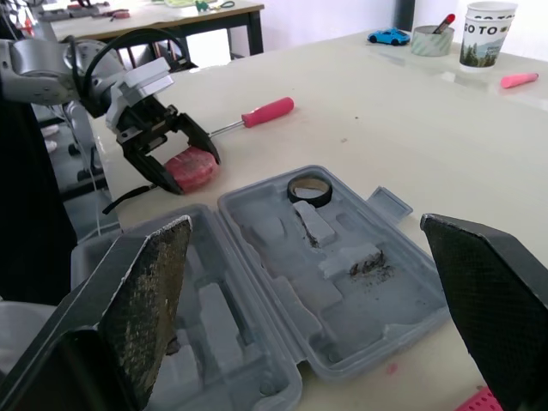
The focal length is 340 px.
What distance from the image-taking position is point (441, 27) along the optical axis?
0.676 metres

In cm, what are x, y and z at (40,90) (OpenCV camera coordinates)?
(-25.6, -12.6, 37.1)

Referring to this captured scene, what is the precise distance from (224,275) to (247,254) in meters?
0.024

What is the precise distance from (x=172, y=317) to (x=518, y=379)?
0.074 metres

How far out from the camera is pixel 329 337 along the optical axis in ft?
0.712

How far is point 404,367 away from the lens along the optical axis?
0.681ft

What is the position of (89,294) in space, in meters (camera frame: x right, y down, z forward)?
(-0.033, 0.016, 0.061)

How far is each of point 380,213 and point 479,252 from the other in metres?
0.226

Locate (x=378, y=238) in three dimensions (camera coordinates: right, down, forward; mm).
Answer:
(86, 28, 280)

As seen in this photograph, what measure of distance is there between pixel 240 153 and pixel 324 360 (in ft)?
0.963

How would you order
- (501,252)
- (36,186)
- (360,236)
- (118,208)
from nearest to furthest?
(501,252) → (360,236) → (118,208) → (36,186)

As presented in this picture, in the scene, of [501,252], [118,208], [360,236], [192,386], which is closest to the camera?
[501,252]

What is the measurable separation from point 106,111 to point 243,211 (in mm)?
203

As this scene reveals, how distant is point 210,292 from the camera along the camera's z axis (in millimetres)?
246

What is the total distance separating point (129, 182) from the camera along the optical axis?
1.335ft

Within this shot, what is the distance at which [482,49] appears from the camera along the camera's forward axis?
0.581 meters

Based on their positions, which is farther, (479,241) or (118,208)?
(118,208)

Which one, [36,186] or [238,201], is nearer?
[238,201]

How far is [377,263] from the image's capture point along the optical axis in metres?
0.262

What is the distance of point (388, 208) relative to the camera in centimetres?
29.9

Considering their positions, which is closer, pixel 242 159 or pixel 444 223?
pixel 444 223

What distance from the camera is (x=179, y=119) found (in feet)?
1.283

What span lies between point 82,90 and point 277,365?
1.138 ft
